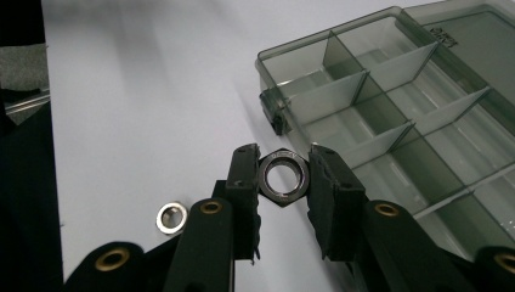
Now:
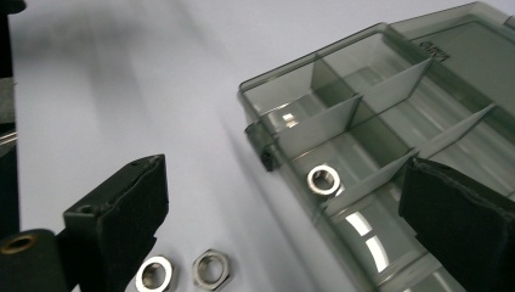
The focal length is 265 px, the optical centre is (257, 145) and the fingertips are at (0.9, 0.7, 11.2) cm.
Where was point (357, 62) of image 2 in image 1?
[369, 43]
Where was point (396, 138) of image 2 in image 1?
[397, 109]
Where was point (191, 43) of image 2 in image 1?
[211, 16]
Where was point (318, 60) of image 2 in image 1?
[332, 37]
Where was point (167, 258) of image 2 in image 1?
[182, 204]
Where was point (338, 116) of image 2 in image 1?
[345, 89]
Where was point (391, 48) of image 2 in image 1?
[402, 32]
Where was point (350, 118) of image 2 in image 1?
[356, 93]
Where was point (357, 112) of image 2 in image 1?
[364, 87]
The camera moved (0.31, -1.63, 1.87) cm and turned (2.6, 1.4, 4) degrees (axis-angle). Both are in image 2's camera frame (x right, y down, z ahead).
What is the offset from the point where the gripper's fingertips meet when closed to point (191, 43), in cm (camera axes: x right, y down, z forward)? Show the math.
Same point in image 1: (211, 16)
Lens distortion: small
Corrected for the turn = (211, 16) rotated by (-2.6, -1.4, -4) degrees = (197, 34)
Disparity in y = 34 − 43 = -9 px, too small to triangulate
Depth by eye ≈ 27.6 cm
Right of the camera = (x − centre x) × depth / focal length = (191 − 257) × 27.6 / 265 = -6.9 cm
Down from the camera = (y − centre y) × depth / focal length = (43 − 145) × 27.6 / 265 = -10.6 cm
Offset = (right, down, depth) − fingertips = (-6.9, -10.6, 27.6) − (0.9, 0.7, 11.2) = (-7.8, -11.3, 16.4) cm
Between the fingers? no
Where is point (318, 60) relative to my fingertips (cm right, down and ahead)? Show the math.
Same point in image 1: (332, 37)
Lens distortion: small
Corrected for the turn = (332, 37) rotated by (-2.6, -1.4, -4) degrees = (317, 47)
Disparity in y = 47 − 60 = -13 px
Pixels from centre = 47 − 145 = -98 px
Depth = (focal length × move down − pixels from centre × move ahead) / disparity = (265 × (-1.63) − (-98) × 1.87) / (-13) = (-431.95 − (-183.26)) / (-13) = -248.69 / (-13) = 19.1 cm
Right of the camera = (x − centre x) × depth / focal length = (318 − 257) × 19.1 / 265 = 4.4 cm
Down from the camera = (y − centre y) × depth / focal length = (60 − 145) × 19.1 / 265 = -6.1 cm
Offset = (right, down, depth) − fingertips = (4.4, -6.1, 19.1) − (0.9, 0.7, 11.2) = (3.5, -6.8, 7.9) cm
Between the fingers? no
